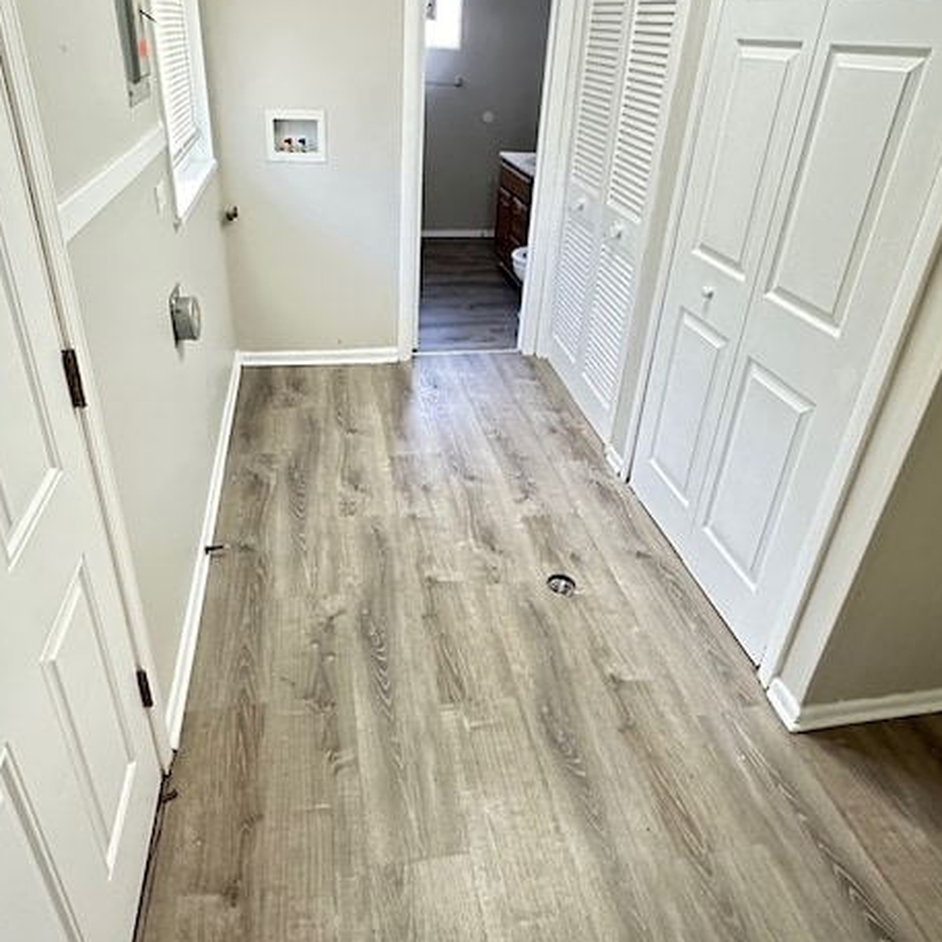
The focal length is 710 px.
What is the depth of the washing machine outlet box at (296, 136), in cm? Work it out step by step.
Opposite edges: (266, 136), (326, 136)
Real size: about 26.9 cm
Size in pixels = 326 - 266 = 60 px
Depth = focal length * real size / size in pixels = 710 * 26.9 / 60 = 318.3 cm
